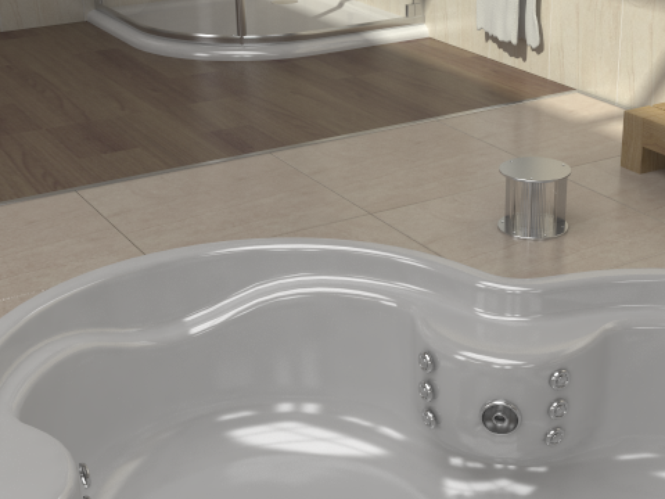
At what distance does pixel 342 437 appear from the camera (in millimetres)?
2528

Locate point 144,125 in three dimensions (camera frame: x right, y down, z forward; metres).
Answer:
(-0.50, -0.33, 3.32)

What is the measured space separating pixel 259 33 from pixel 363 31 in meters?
0.36

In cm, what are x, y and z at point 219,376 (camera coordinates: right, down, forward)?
(-23, 26, 252)

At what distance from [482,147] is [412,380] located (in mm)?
866

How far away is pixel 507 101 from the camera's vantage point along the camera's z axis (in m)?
3.45

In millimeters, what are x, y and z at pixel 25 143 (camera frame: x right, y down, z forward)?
(-790, -274, 3195)

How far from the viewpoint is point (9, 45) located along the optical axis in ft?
13.7

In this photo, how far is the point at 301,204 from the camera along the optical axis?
108 inches

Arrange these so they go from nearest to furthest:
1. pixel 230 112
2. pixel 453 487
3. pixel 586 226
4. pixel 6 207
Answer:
pixel 453 487 < pixel 586 226 < pixel 6 207 < pixel 230 112

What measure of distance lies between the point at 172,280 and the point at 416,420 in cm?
56

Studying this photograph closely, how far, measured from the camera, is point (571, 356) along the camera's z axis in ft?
7.19

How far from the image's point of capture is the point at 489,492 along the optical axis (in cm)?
234

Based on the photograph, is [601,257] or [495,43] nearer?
[601,257]

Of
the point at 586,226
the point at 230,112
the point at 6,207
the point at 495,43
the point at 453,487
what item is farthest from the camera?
the point at 495,43

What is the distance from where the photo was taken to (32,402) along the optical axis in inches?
84.7

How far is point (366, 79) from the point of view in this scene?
12.1ft

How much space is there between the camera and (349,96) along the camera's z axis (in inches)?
139

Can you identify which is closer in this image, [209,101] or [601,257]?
[601,257]

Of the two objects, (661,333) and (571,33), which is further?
(571,33)

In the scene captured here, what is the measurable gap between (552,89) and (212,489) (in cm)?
170

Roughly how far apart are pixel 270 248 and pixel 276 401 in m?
0.32

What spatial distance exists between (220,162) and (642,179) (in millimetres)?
1014
